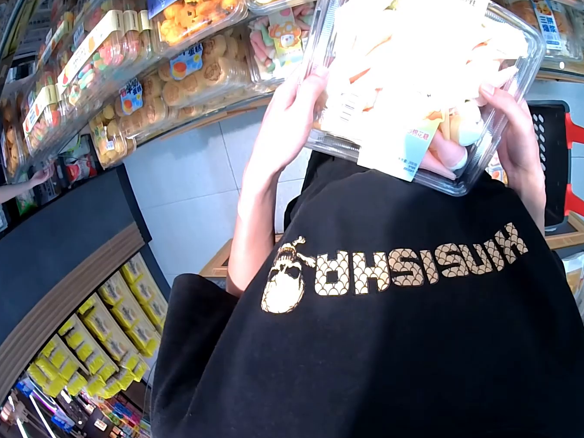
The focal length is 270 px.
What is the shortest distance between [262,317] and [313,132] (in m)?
0.20

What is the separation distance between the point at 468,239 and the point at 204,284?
29.5 cm

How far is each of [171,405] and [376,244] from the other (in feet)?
0.74

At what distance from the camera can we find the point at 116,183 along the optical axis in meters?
1.56

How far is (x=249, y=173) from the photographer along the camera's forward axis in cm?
26.5

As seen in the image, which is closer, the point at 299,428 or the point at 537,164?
the point at 299,428

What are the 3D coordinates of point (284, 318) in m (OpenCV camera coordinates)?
(-0.007, 0.075, 0.190)

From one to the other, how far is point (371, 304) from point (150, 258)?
2.10m

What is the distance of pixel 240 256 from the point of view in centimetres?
32.6

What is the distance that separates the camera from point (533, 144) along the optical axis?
0.16m

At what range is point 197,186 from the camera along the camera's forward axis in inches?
61.59

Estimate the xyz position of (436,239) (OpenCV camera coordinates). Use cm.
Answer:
(13.2, 1.8, 21.8)

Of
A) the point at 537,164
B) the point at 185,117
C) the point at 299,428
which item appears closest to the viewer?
the point at 299,428

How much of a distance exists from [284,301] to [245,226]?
0.394 feet

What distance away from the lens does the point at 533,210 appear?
203 mm

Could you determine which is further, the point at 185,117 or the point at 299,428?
the point at 185,117

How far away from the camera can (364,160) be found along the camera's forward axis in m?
0.26

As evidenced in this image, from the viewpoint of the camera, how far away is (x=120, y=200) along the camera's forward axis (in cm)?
162.3

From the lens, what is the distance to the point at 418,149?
232mm

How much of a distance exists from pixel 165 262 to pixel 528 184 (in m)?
2.23

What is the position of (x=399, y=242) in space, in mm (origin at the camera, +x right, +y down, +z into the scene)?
(94, 21, 219)

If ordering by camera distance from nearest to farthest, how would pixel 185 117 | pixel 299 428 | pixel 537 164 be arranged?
1. pixel 299 428
2. pixel 537 164
3. pixel 185 117
